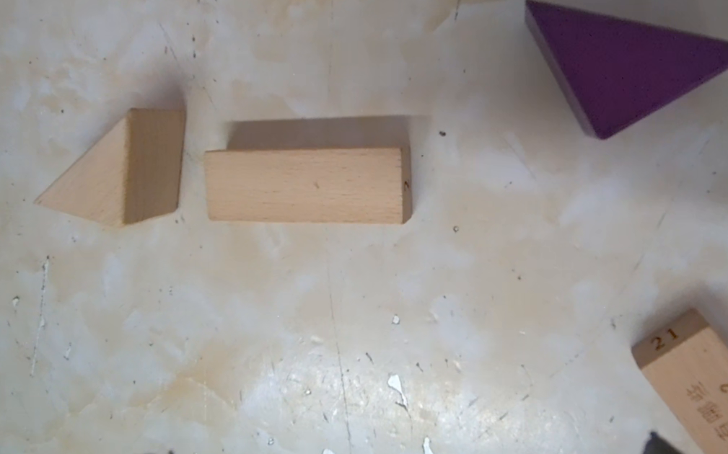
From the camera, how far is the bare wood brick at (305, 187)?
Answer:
around 17.1 centimeters
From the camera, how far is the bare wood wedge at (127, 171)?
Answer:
around 17.8 centimeters
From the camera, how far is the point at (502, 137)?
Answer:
around 16.0 centimeters
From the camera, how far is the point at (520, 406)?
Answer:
around 17.4 centimeters
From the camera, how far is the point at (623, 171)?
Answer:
around 15.0 centimeters
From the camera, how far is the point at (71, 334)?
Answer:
around 23.9 centimeters
